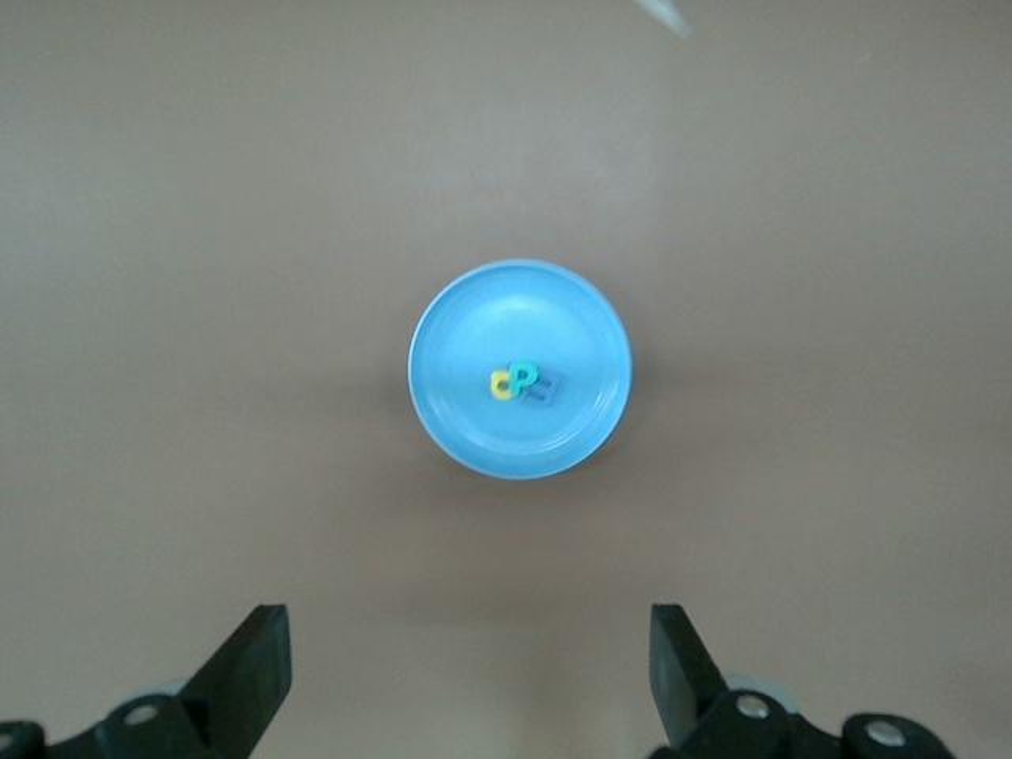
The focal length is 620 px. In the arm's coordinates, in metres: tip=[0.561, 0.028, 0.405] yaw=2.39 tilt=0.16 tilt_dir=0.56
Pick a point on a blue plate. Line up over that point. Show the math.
Blue plate: pixel (517, 359)
Spot straight below the gripper: (517, 346)
Gap right in the image ≈ -0.001 m
Gap up in the image ≈ -0.012 m
Image right, in the arm's axes = (cos(yaw), sin(yaw)) = (cos(2.39), sin(2.39)) = (-0.731, 0.683)
Image up, in the arm's axes = (-sin(yaw), cos(yaw)) = (-0.683, -0.731)
Move = gap right × image right + gap up × image up = -0.001 × (-0.731, 0.683) + (-0.012) × (-0.683, -0.731) = (0.009, 0.008) m
Target = tip + move = (0.561, 0.028) + (0.009, 0.008) = (0.570, 0.036) m
Length of the move = √(0.009² + 0.008²) = 0.012 m
Already lined up (within 0.02 m)? 0.012 < 0.02, so yes
